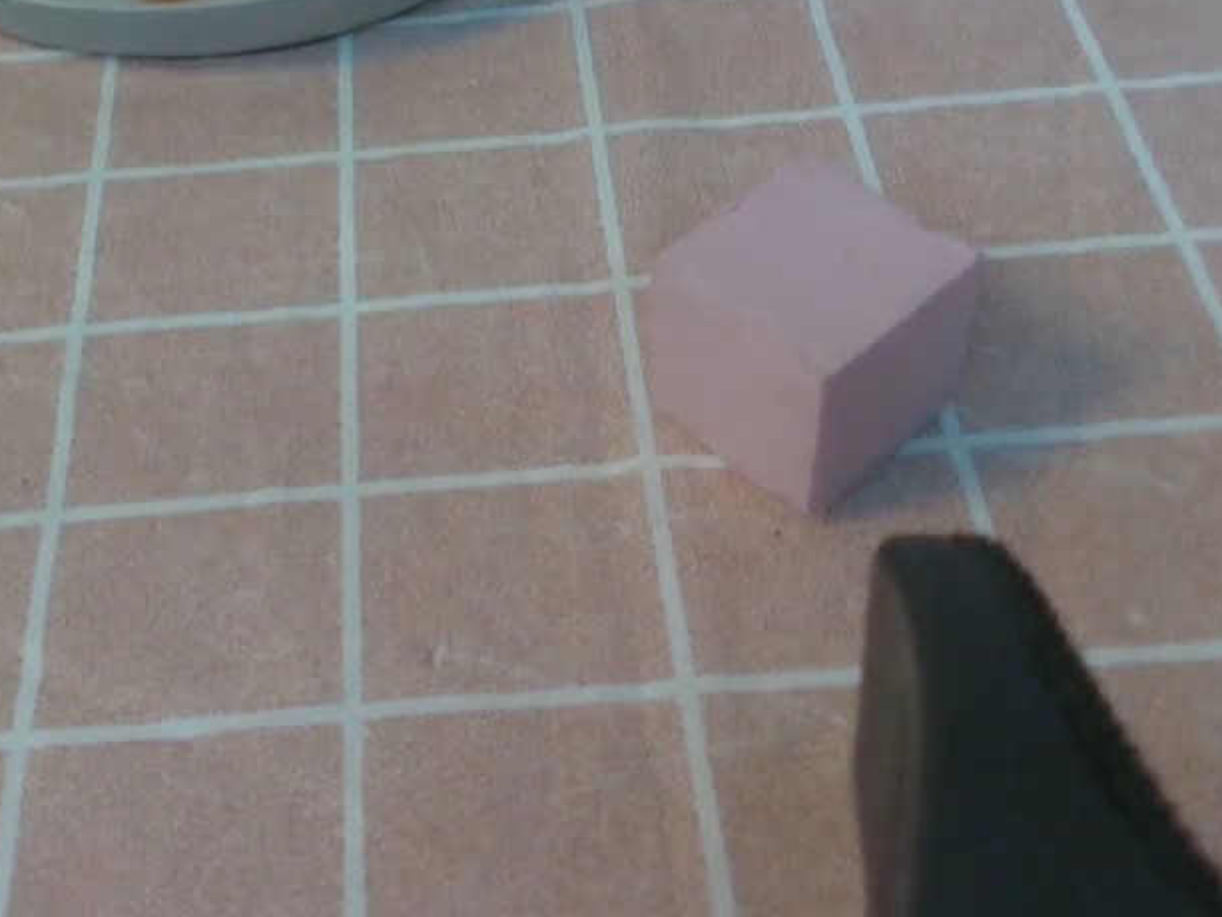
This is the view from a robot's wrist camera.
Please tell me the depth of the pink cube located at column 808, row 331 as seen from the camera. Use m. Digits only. 0.252
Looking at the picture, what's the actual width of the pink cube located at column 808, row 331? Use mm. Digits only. 49
